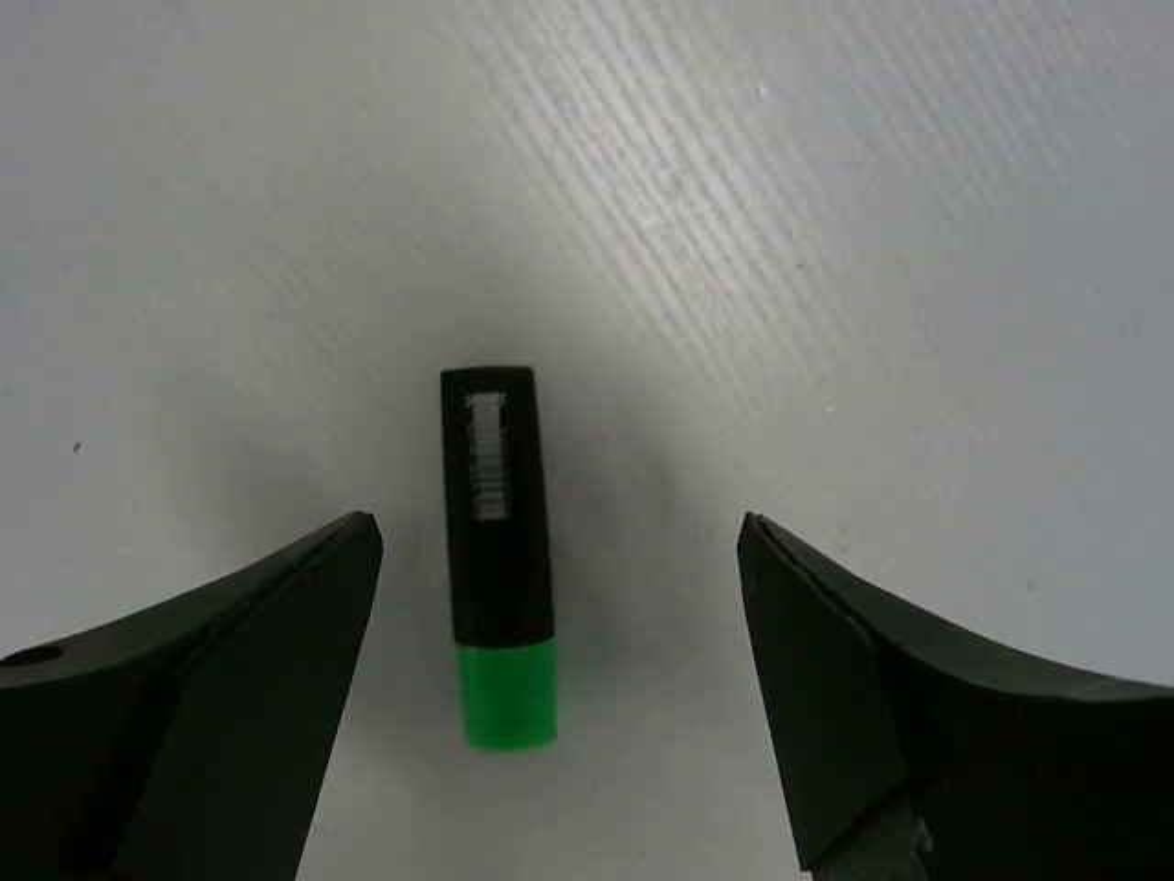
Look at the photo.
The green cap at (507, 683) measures 2.5 centimeters across.
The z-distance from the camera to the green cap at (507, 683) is 18.9 centimeters.
